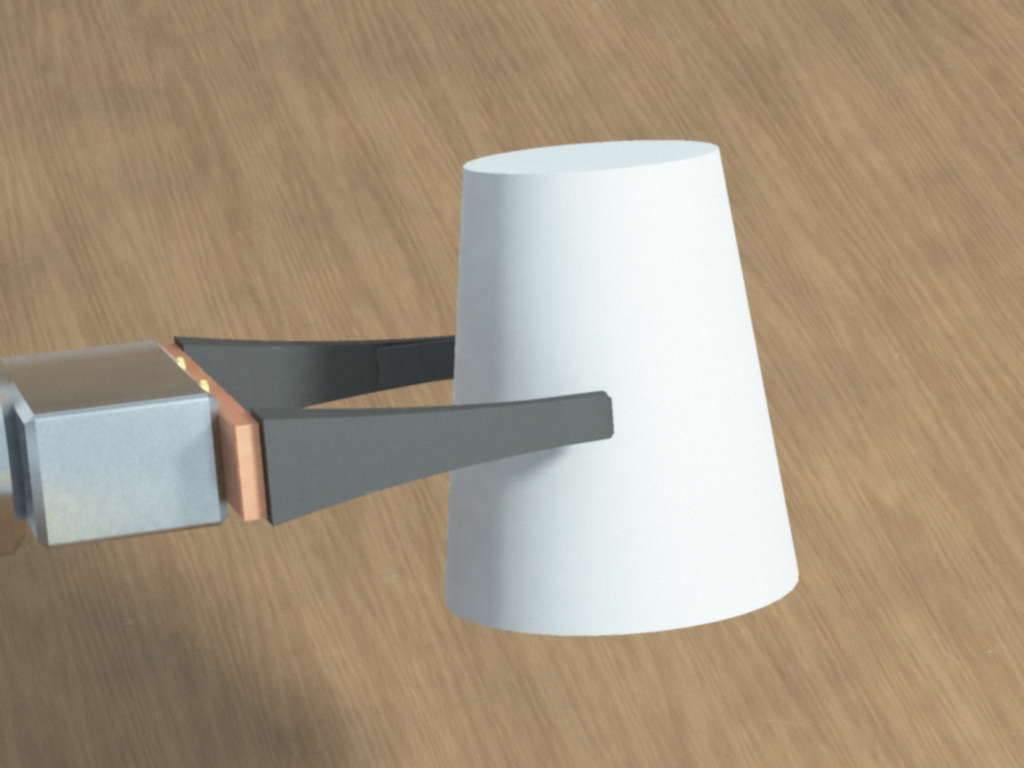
Question: Compute the depth of the cup at x=675, y=371 in camera coordinates.
Answer: Roughly 643 millimeters from the viewpoint.

Question: What's the straight distance from point x=734, y=393 over to the cup at x=675, y=371?
Answer: About 19 millimeters apart.

Question: Find the depth of point x=556, y=379.
Answer: Around 642 millimeters.

